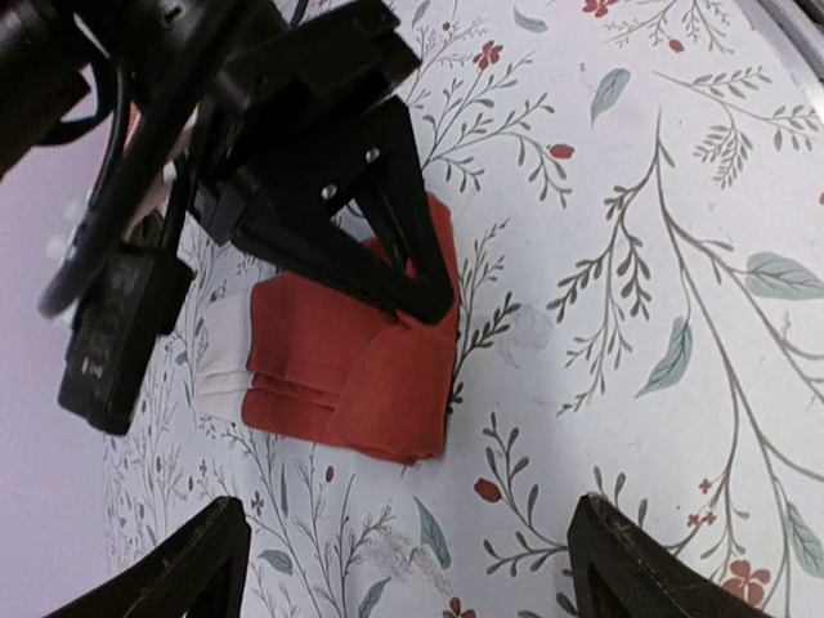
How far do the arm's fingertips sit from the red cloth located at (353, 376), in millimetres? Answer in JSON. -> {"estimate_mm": 78}
